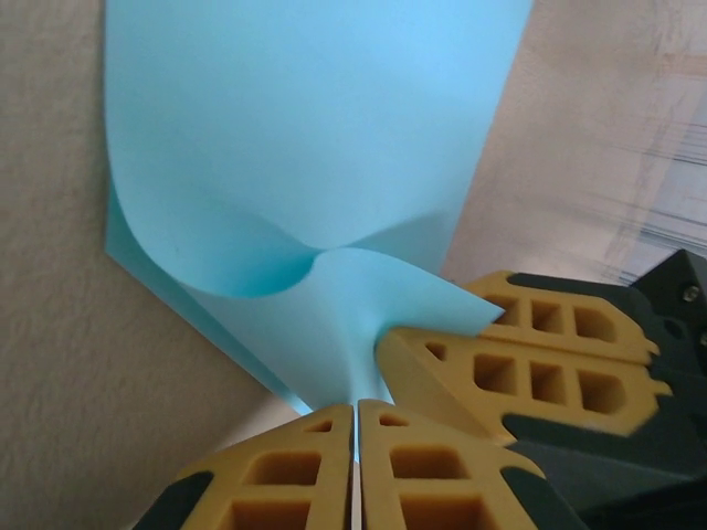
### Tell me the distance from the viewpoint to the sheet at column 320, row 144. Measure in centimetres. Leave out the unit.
7.9

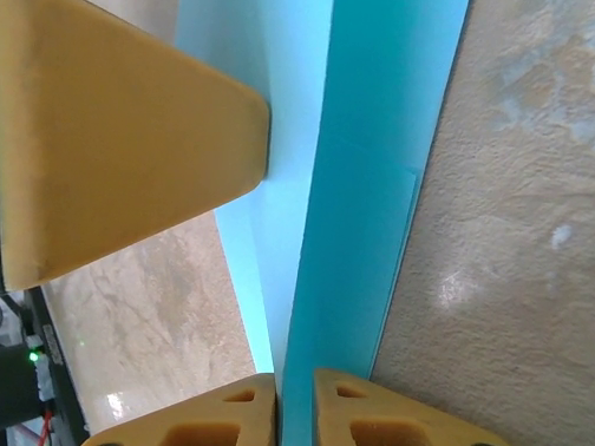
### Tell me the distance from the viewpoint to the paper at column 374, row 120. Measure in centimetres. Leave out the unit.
7.5

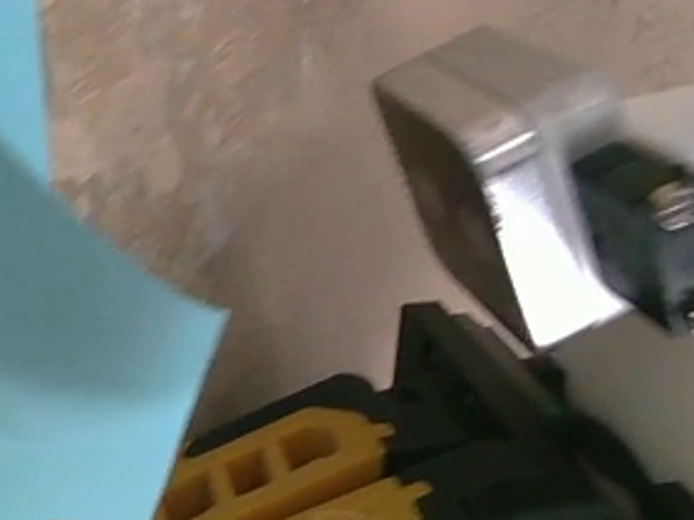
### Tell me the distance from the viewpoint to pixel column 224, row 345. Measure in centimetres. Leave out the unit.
19.7

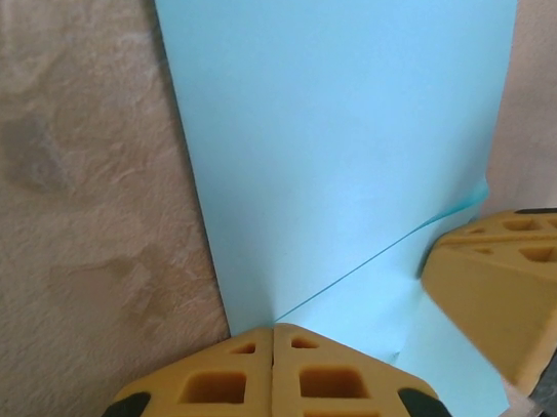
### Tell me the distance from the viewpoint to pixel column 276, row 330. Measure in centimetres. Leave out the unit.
8.7

